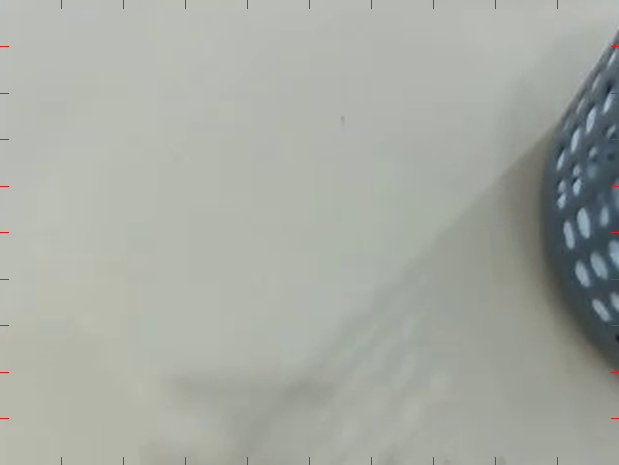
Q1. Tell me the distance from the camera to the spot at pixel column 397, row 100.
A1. 38.1 centimetres

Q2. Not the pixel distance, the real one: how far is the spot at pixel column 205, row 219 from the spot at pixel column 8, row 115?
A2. 12.7 centimetres

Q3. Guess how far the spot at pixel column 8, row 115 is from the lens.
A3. 35.4 centimetres

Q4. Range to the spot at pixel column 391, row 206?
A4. 36.3 centimetres

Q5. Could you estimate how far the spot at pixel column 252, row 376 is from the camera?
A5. 33.2 centimetres

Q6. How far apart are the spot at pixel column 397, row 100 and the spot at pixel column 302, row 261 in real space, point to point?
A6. 10.8 centimetres

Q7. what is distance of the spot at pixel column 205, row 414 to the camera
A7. 32.5 centimetres

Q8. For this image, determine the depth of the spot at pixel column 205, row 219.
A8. 35.0 centimetres

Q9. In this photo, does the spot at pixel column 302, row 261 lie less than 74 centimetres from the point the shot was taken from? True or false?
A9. true

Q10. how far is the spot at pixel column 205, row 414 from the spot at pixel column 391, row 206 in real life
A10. 14.3 centimetres

